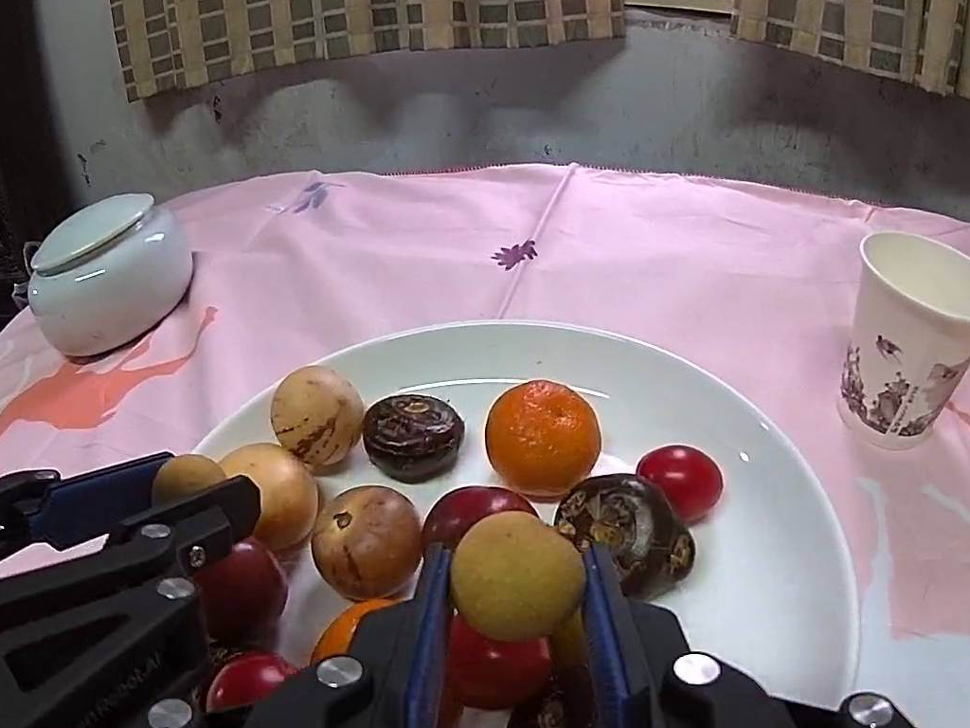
Which direction should the paper cup be pushed, toward the camera or away from the camera, so it ends up the same distance from the lens as the yellow fruit at (514, 574)?
Toward the camera

Would recording the width of the paper cup in place of the width of the yellow fruit at (514, 574) overestimate or underestimate the true width of the yellow fruit at (514, 574)?
Overestimate

Where would you grab the paper cup, its right or left side, to pull it in toward the middle of the image?
Left

Splitting the photo down the middle, which half would be safe to throw away if the paper cup is needed, left or right?
Left

A shout from the camera bounces off each object. Which of the yellow fruit at (514, 574) or the paper cup sends its echo back slower?
The paper cup

If the yellow fruit at (514, 574) were set centered on the paper cup, would some of the paper cup still show around it when seen from above?
Yes

